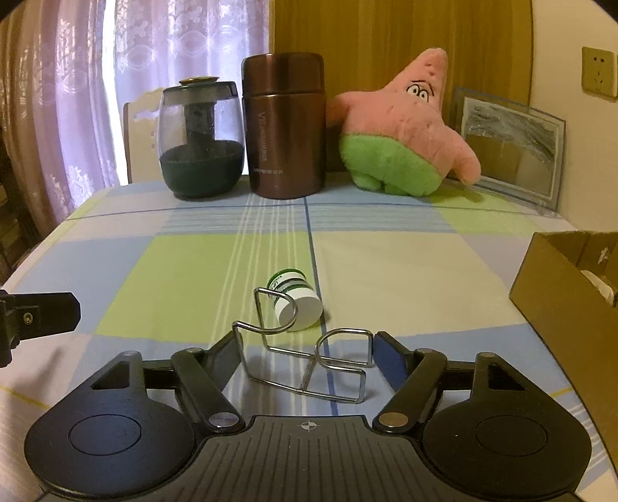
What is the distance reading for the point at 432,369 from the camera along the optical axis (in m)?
0.078

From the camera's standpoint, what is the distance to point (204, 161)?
34.0cm

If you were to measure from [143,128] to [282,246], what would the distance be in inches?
40.84

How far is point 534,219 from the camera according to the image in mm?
343

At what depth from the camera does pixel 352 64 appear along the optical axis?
362 millimetres

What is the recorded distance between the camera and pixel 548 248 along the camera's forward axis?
15.5 centimetres

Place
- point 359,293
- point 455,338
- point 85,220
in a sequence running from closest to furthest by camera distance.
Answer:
point 455,338 → point 359,293 → point 85,220

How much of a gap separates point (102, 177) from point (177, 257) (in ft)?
4.511

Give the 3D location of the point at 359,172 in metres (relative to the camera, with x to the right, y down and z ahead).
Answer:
(0.070, -0.129, 0.379)

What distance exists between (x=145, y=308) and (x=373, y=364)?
0.568 feet

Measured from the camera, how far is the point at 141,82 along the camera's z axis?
37.51 inches

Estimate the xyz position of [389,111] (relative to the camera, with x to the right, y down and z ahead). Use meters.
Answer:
(0.103, -0.196, 0.317)

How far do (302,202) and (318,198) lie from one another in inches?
0.95

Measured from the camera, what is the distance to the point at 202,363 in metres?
0.094

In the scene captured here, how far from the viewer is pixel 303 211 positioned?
13.40 inches

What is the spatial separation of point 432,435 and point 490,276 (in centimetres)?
23.7

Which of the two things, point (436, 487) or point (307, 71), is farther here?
point (307, 71)

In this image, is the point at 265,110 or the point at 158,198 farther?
the point at 158,198

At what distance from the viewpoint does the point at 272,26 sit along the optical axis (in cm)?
32.2

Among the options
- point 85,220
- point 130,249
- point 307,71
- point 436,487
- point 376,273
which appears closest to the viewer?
point 436,487

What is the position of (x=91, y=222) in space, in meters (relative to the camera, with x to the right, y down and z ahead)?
(-0.308, -0.063, 0.325)

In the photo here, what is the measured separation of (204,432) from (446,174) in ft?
1.315
